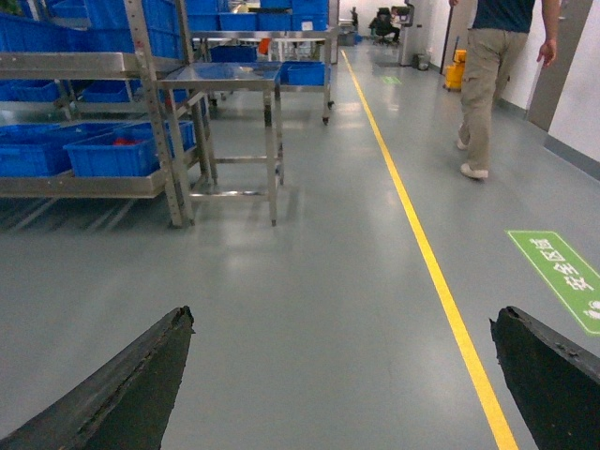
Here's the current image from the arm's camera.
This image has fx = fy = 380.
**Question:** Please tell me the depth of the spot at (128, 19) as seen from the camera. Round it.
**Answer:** about 1.5 metres

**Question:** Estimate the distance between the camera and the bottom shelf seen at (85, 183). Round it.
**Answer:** about 1.8 metres

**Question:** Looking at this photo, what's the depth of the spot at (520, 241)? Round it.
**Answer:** about 2.0 metres

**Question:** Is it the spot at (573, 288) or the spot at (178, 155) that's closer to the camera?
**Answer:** the spot at (573, 288)

